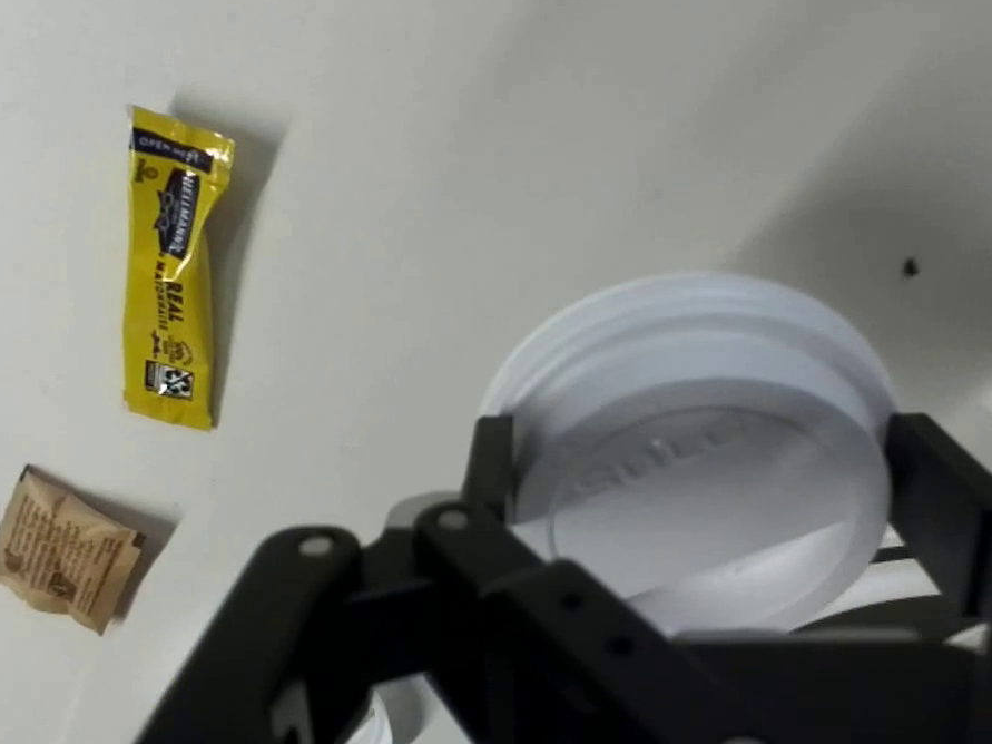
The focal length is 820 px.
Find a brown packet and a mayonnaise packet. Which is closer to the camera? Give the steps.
Brown packet: pixel (65, 552), depth ≈ 29.1 cm
Mayonnaise packet: pixel (178, 157), depth ≈ 22.3 cm
Compare the depths: 22.3 < 29.1
Answer: mayonnaise packet
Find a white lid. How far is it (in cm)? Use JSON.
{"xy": [694, 391], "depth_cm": 14.4}
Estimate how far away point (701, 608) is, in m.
0.175
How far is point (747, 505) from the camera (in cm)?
15.9
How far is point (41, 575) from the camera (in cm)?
29.9
